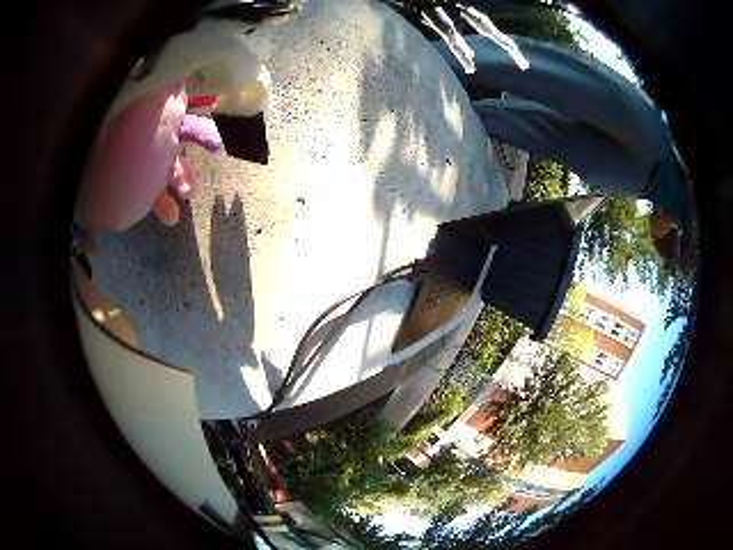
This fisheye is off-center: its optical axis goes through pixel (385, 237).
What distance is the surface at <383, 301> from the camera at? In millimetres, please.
Roughly 235 millimetres.

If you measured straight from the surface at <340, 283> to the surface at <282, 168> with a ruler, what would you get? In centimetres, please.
Roughly 11.7 centimetres.

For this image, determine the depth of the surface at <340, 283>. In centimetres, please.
Roughly 17.3 centimetres.

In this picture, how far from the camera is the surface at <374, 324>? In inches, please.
Roughly 9.5 inches.

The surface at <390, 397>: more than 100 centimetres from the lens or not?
Yes.

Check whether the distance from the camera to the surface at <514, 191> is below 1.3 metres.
No.

